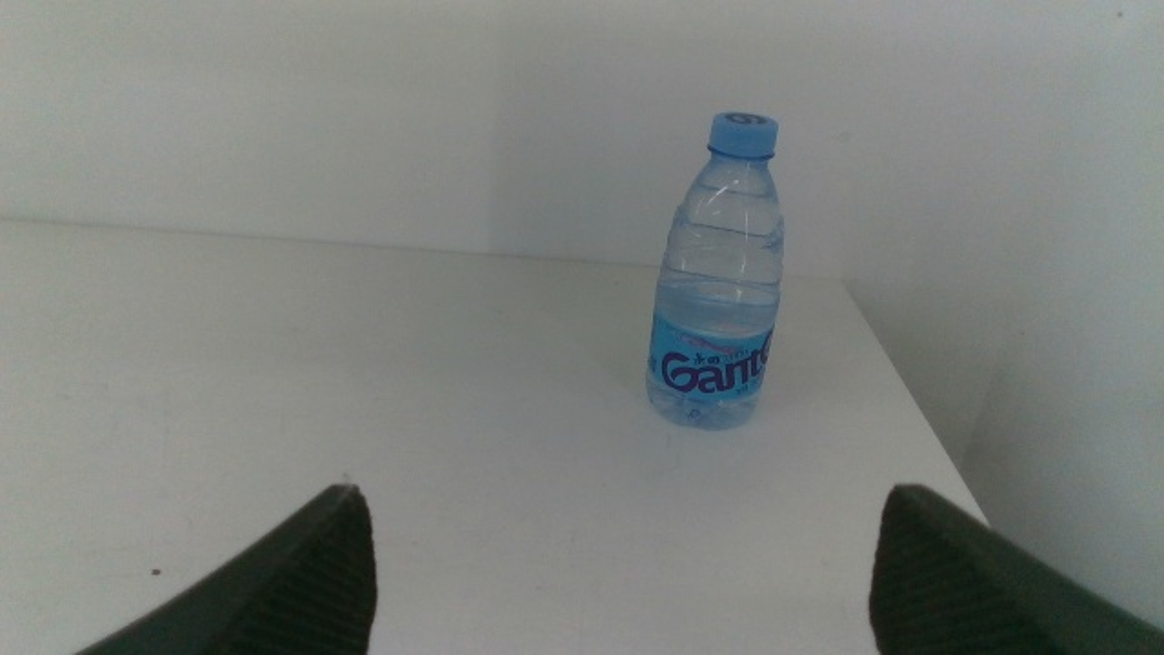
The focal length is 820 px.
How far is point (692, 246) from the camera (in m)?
0.409
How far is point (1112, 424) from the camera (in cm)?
50.5
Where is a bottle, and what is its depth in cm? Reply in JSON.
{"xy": [717, 290], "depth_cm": 40.8}
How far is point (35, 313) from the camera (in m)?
0.503
